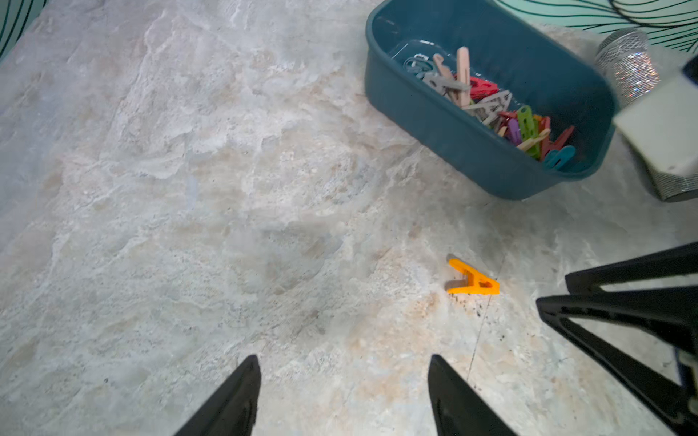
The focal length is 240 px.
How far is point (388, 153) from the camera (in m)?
0.26
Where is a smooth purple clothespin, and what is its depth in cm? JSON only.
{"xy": [514, 133], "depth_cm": 26.2}
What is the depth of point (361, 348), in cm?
19.4
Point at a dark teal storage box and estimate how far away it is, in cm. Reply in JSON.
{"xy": [517, 58], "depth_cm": 28.6}
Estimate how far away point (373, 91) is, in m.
0.26
